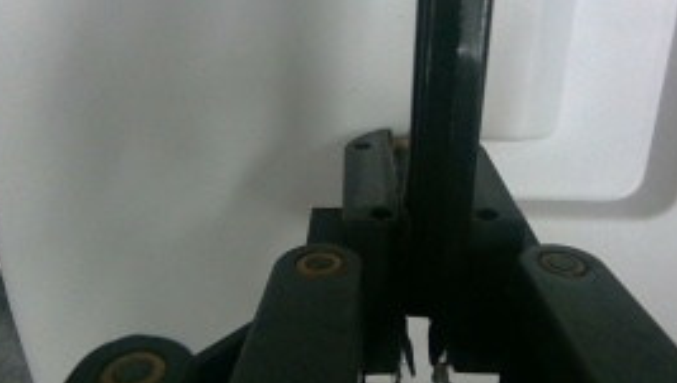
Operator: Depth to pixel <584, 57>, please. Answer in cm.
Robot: I'd estimate 17.2 cm.
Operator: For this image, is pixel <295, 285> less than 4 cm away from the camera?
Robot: Nope
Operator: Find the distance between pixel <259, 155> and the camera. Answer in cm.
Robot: Approximately 18.7 cm.
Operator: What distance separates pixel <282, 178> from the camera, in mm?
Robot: 189 mm or so.
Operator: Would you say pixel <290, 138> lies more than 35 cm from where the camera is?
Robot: Nope
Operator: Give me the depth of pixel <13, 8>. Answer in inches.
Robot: I'd say 6.9 in.
